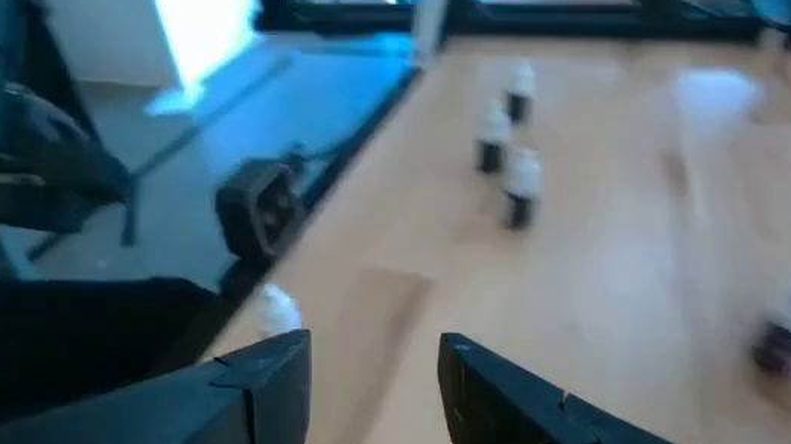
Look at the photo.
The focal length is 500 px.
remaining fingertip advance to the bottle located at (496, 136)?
25.5 cm

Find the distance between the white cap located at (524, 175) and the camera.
29.0 cm

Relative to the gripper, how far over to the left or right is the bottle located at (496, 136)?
right: 9.9 cm

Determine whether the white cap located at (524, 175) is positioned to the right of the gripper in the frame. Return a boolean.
true

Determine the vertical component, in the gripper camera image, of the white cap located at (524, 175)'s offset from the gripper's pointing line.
up: 0.5 cm

